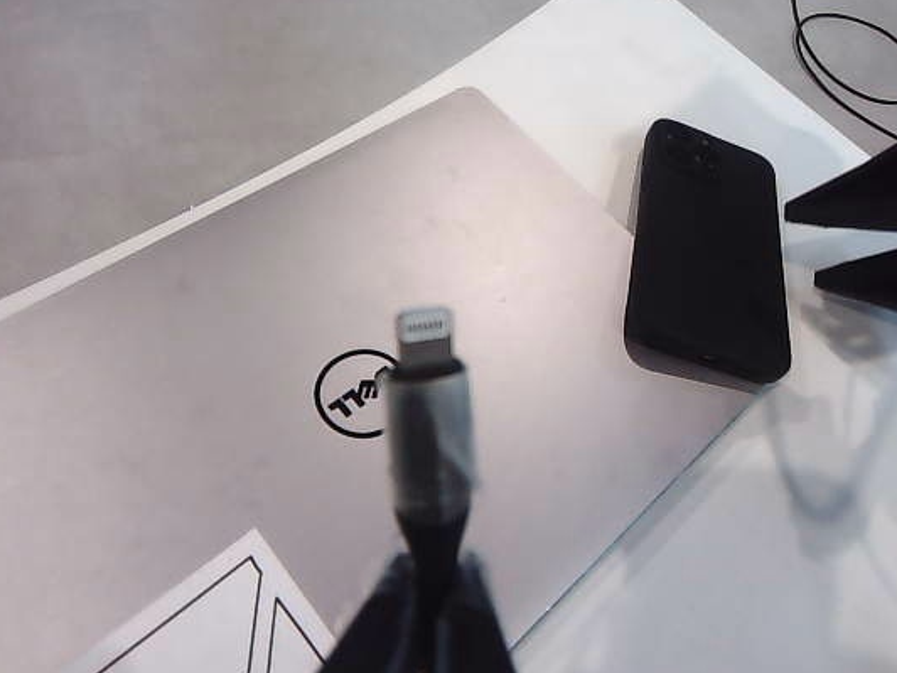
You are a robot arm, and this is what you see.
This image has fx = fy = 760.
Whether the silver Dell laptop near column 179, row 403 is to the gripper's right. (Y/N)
N
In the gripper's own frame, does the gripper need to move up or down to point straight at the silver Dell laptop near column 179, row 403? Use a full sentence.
In the gripper's frame, pointing straight at the silver Dell laptop near column 179, row 403 requires the gripper to move down.
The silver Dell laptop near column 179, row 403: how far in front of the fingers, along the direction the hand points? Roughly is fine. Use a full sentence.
The axial distance from the jaws to the silver Dell laptop near column 179, row 403 is 18 cm.
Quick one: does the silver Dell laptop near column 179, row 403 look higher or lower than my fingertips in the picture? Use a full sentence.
In the picture, the silver Dell laptop near column 179, row 403 appears higher than the fingertips.
